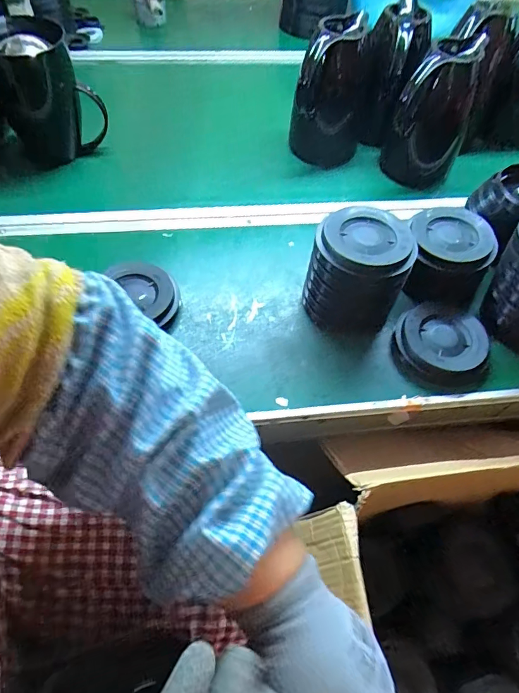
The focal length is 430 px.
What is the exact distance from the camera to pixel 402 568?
64.7 centimetres

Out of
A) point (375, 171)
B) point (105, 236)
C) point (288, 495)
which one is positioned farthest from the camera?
point (375, 171)

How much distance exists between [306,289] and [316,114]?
0.348 m

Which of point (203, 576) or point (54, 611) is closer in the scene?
point (203, 576)

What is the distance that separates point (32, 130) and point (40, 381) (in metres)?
0.699

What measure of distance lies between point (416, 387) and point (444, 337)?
7.7cm

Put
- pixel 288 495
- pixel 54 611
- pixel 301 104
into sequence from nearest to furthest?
pixel 288 495 → pixel 54 611 → pixel 301 104

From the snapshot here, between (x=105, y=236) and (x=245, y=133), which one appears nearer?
(x=105, y=236)

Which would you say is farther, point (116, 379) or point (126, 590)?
point (126, 590)

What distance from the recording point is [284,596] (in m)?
0.240

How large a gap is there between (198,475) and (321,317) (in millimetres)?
385

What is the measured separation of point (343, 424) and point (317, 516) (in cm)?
17.9

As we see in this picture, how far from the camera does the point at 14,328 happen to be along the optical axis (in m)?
0.203

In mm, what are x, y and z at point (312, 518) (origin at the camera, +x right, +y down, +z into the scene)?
(65, 209, 522)

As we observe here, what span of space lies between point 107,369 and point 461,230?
539mm

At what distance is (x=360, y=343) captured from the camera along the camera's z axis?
0.562 meters

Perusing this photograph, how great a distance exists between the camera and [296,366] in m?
0.561

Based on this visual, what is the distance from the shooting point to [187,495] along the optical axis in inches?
9.41

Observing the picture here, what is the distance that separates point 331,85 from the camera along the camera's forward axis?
2.349ft

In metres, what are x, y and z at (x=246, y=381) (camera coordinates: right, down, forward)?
(-0.017, 0.044, 0.538)

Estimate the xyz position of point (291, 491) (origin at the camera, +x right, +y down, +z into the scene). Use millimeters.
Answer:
(19, 86, 256)

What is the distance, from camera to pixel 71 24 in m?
0.981

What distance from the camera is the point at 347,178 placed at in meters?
0.825
